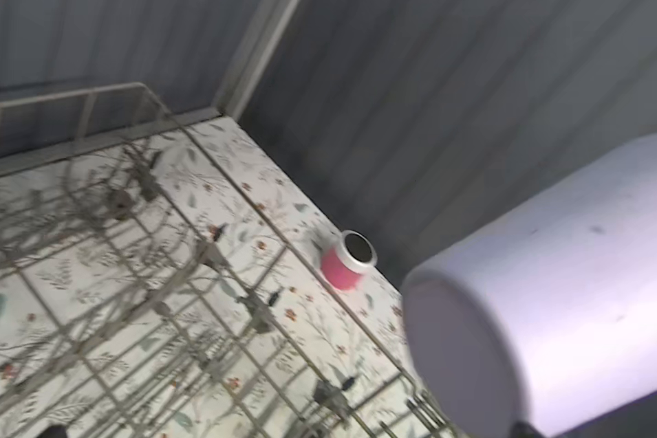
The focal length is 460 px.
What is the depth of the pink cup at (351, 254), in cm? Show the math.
Physical span ≈ 8.1 cm
Edges: (327, 280), (366, 240)
Span in the image = √((366 - 327)² + (280 - 240)²) = 56 px
Distance from the camera = focal length × physical span / span in the image = 460 × 8.1 / 56 = 66.5 cm
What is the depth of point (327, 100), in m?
0.777
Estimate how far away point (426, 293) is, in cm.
16.6
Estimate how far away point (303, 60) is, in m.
0.781
